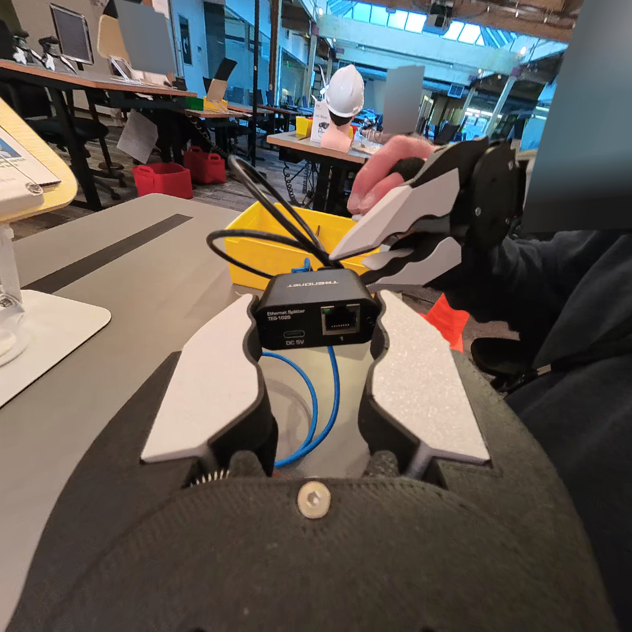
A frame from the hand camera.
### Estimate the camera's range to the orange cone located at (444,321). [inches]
Measured from the camera, the orange cone located at (444,321) is 57.7 inches away.

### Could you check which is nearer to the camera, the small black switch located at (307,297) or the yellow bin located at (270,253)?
Comparing the small black switch located at (307,297) and the yellow bin located at (270,253), the smaller distance from the camera belongs to the small black switch.

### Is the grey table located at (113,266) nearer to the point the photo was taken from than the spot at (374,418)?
Nope.

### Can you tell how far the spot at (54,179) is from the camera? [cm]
The spot at (54,179) appears at a camera distance of 31.4 centimeters.

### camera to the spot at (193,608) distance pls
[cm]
In camera coordinates, the spot at (193,608) has a depth of 3.8 centimeters.

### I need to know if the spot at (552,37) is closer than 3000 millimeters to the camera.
Nope.

